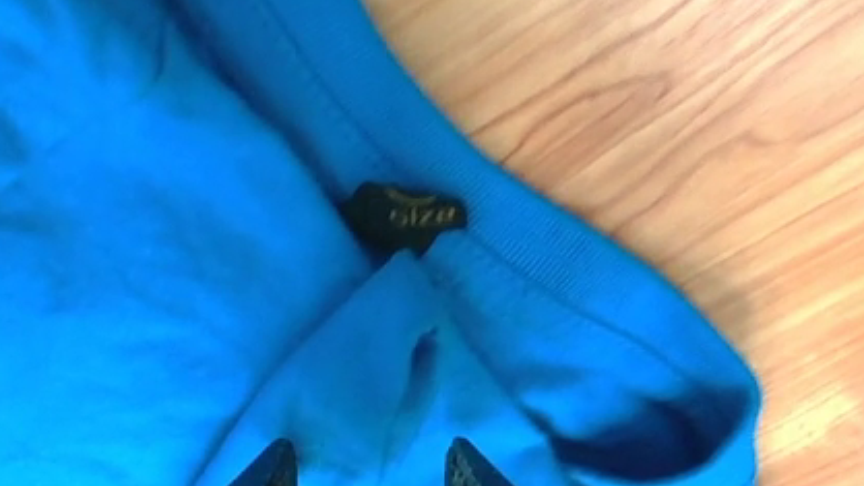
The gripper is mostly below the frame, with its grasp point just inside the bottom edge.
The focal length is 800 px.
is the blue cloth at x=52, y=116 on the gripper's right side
No.
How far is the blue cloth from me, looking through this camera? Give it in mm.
121mm.
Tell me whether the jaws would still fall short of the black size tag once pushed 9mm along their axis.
Yes.
